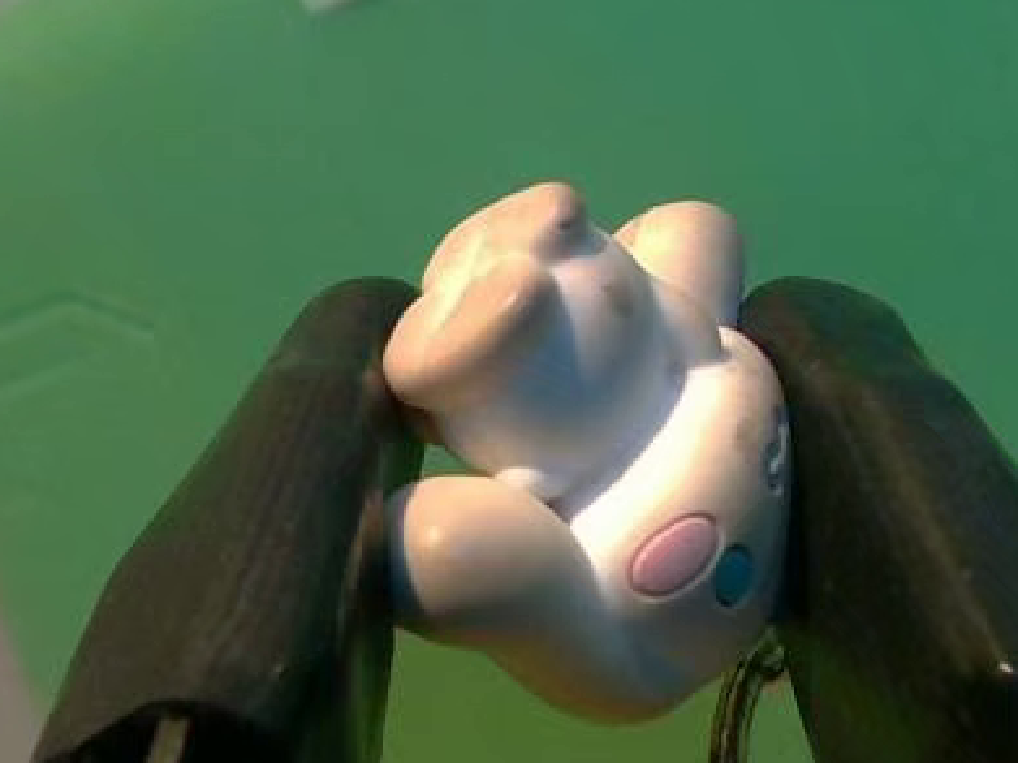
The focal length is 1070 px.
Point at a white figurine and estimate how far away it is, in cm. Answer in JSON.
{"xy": [605, 553], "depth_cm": 7.3}
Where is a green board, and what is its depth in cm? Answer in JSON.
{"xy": [969, 19], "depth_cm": 11.1}
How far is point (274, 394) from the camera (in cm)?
7.8
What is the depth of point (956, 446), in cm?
6.8
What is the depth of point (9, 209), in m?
0.145
